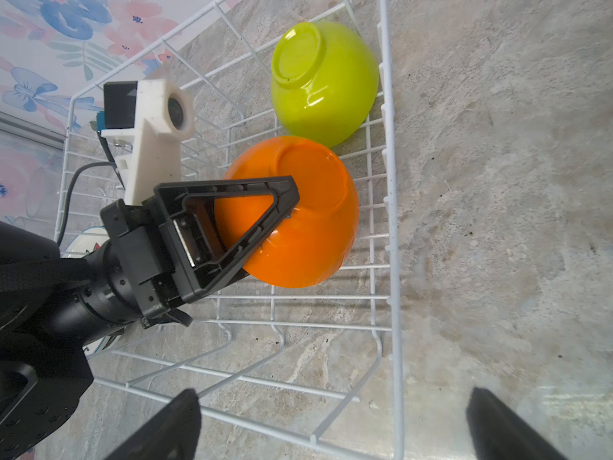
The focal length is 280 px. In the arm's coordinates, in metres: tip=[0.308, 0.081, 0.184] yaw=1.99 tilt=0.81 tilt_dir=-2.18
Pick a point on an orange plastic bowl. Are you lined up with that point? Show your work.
Orange plastic bowl: at (303, 252)
Spot straight below the gripper: (426, 342)
Error right in the image ≈ -0.064 m
Error up in the image ≈ 0.066 m
Image right, in the arm's axes = (cos(yaw), sin(yaw)) = (cos(1.99), sin(1.99)) = (-0.407, 0.913)
Image up, in the arm's axes = (-sin(yaw), cos(yaw)) = (-0.913, -0.407)
Move = error right × image right + error up × image up = -0.064 × (-0.407, 0.913) + 0.066 × (-0.913, -0.407) = (-0.034, -0.085) m
New position = tip + move = (0.308, 0.081) + (-0.034, -0.085) = (0.274, -0.004) m
Length of the move = √((-0.034)² + (-0.085)²) = 0.092 m
Lined up (within 0.02 m)? 0.092 ≥ 0.02, so no
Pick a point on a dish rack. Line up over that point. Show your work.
Dish rack: at (233, 125)
Spot straight below the gripper: (426, 342)
Error right in the image ≈ -0.237 m
Error up in the image ≈ 0.258 m
Image right, in the arm's axes = (cos(yaw), sin(yaw)) = (cos(1.99), sin(1.99)) = (-0.407, 0.913)
Image up, in the arm's axes = (-sin(yaw), cos(yaw)) = (-0.913, -0.407)
Move = error right × image right + error up × image up = -0.237 × (-0.407, 0.913) + 0.258 × (-0.913, -0.407) = (-0.139, -0.321) m
New position = tip + move = (0.308, 0.081) + (-0.139, -0.321) = (0.169, -0.240) m
Length of the move = √((-0.139)² + (-0.321)²) = 0.350 m
Lined up before the move (within 0.02 m)? 0.350 ≥ 0.02, so no
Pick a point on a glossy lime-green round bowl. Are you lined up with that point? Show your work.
Glossy lime-green round bowl: at (323, 61)
Spot straight below the gripper: (426, 342)
Error right in the image ≈ -0.053 m
Error up in the image ≈ 0.217 m
Image right, in the arm's axes = (cos(yaw), sin(yaw)) = (cos(1.99), sin(1.99)) = (-0.407, 0.913)
Image up, in the arm's axes = (-sin(yaw), cos(yaw)) = (-0.913, -0.407)
Move = error right × image right + error up × image up = -0.053 × (-0.407, 0.913) + 0.217 × (-0.913, -0.407) = (-0.177, -0.137) m
New position = tip + move = (0.308, 0.081) + (-0.177, -0.137) = (0.131, -0.056) m
Length of the move = √((-0.177)² + (-0.137)²) = 0.224 m
Lined up (within 0.02 m)? 0.224 ≥ 0.02, so no
